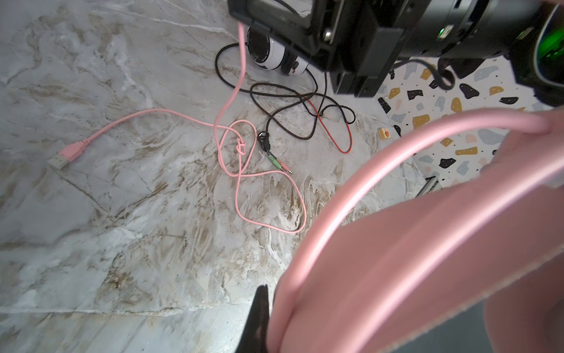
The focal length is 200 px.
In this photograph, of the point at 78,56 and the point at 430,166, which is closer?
the point at 78,56

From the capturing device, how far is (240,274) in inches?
12.98

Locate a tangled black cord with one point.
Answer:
(289,91)

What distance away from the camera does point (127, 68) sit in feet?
1.11

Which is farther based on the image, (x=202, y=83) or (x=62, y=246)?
(x=202, y=83)

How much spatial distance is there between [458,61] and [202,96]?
14.82 inches

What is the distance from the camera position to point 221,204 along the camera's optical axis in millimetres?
346

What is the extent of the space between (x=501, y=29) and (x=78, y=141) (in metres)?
0.46

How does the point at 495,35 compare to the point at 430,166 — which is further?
the point at 430,166

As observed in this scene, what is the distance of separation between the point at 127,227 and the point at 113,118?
6.33 inches

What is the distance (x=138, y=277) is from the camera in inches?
10.70

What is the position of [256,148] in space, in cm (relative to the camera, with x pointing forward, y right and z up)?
(40.7, -4.6, 7.2)

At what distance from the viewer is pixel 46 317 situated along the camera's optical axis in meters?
0.23

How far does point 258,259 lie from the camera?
0.35 m

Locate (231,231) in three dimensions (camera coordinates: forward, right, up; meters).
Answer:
(0.341, -0.080, -0.074)

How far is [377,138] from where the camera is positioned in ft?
1.97

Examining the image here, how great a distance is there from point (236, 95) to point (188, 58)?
0.365 feet

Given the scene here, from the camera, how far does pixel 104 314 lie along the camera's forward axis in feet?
0.81

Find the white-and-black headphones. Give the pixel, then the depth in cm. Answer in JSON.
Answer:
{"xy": [269, 57], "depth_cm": 41.8}
